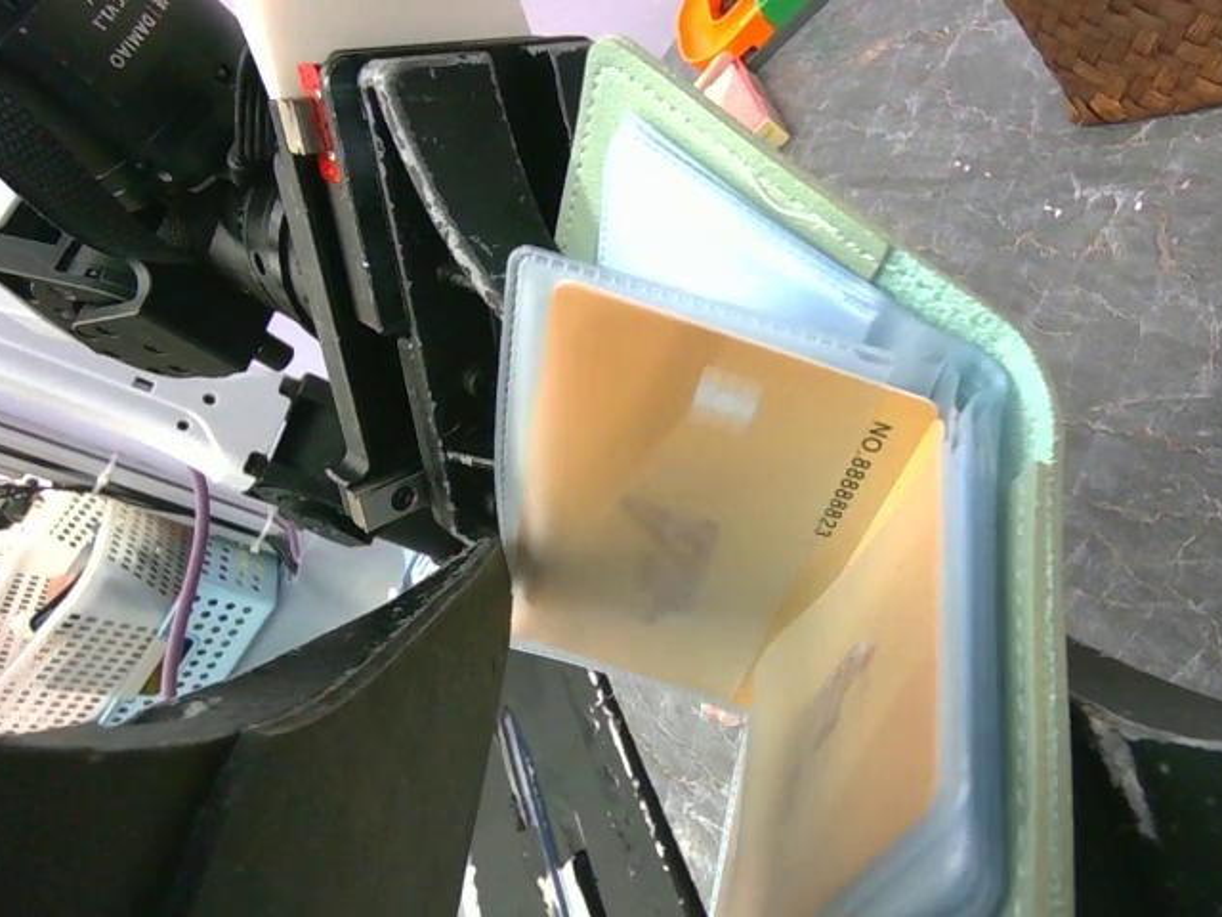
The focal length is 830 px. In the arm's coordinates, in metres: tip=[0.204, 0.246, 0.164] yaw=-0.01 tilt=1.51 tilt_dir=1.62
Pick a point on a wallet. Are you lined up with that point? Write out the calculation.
Wallet: at (776, 469)
Where the gripper would land if lowered straight down: (1059, 733)
Gap right in the picture ≈ 0.034 m (measured parallel to the ground, though from here the point appears left of the landing spot)
Gap up in the picture ≈ -0.006 m (measured parallel to the ground, though from here the point appears above the landing spot)
Picture right, in the arm's axes = (cos(yaw), sin(yaw)) = (cos(-0.01), sin(-0.01)) = (1.000, -0.010)
Picture up, in the arm's axes = (-sin(yaw), cos(yaw)) = (0.010, 1.000)
Move = gap right · picture right + gap up · picture up = 0.034 · (1.000, -0.010) + (-0.006) · (0.010, 1.000) = (0.034, -0.006) m
Goal = tip + move = (0.204, 0.246) + (0.034, -0.006) = (0.238, 0.240) m
Length of the move = √(0.034² + (-0.006)²) = 0.035 m
Lined up (within 0.02 m)? 0.035 ≥ 0.02, so no
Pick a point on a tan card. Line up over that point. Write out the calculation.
Tan card: at (720, 453)
Where the gripper would land if lowered straight down: (1059, 733)
Gap right in the picture ≈ 0.029 m (measured parallel to the ground, though from here the point appears left of the landing spot)
Gap up in the picture ≈ -0.004 m
Picture right, in the arm's axes = (cos(yaw), sin(yaw)) = (cos(-0.01), sin(-0.01)) = (1.000, -0.010)
Picture up, in the arm's axes = (-sin(yaw), cos(yaw)) = (0.010, 1.000)
Move = gap right · picture right + gap up · picture up = 0.029 · (1.000, -0.010) + (-0.004) · (0.010, 1.000) = (0.029, -0.004) m
Goal = tip + move = (0.204, 0.246) + (0.029, -0.004) = (0.233, 0.242) m
Length of the move = √(0.029² + (-0.004)²) = 0.029 m
Lined up to begin with (within 0.02 m)? 0.029 ≥ 0.02, so no
